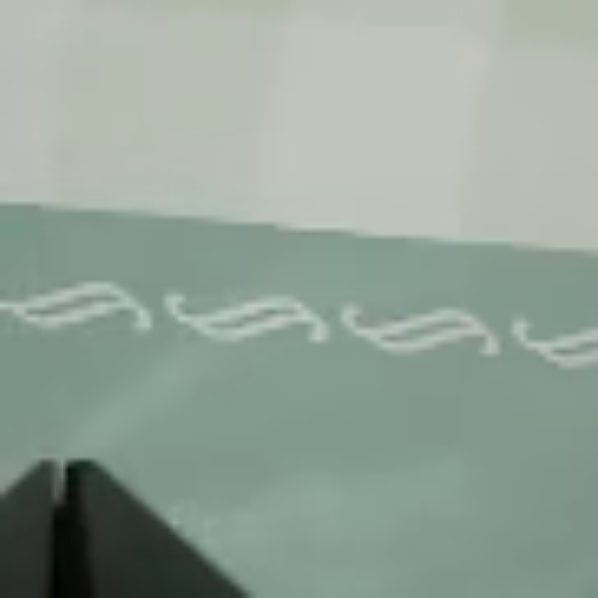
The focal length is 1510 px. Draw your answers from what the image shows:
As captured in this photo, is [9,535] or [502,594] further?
[502,594]

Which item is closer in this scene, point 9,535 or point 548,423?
point 9,535

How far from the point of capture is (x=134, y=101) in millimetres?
286

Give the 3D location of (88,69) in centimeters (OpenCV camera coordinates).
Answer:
(-3.9, -4.4, 28.2)

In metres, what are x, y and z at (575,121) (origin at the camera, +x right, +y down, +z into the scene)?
(0.054, -0.036, 0.313)

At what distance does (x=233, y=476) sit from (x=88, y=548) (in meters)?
0.16

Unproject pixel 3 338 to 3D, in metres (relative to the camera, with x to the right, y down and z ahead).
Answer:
(-0.058, 0.008, 0.296)

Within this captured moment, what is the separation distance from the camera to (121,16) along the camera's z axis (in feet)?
0.92

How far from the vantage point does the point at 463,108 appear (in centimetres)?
30.5

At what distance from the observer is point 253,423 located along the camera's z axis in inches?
12.50

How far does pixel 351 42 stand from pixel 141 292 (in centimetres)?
6.4

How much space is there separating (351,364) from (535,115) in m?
0.06

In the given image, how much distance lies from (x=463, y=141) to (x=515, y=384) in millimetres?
56

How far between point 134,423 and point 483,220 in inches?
3.23

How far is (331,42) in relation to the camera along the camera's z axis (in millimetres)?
293

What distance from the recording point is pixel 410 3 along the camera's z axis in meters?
0.29

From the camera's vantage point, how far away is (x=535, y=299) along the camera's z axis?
1.066 ft

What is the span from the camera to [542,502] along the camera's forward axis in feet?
1.12

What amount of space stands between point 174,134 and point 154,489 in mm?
76

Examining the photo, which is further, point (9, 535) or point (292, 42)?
point (292, 42)

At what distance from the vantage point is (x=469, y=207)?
313 mm
